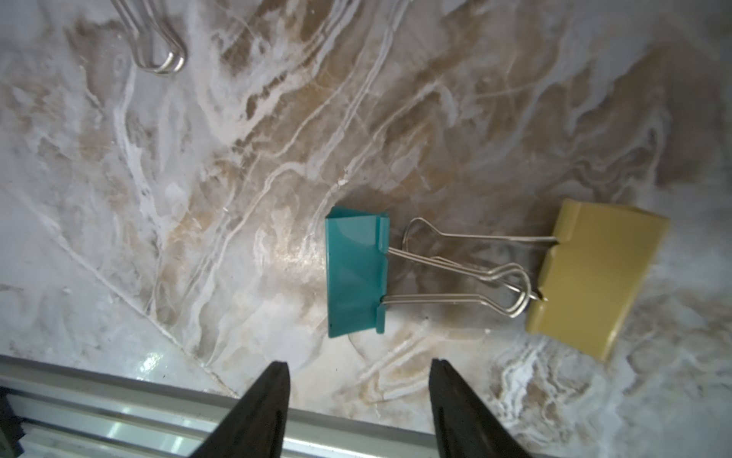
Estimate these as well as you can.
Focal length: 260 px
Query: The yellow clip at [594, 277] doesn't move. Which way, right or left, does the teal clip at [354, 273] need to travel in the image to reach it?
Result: right
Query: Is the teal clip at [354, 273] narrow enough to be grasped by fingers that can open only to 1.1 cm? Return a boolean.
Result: False
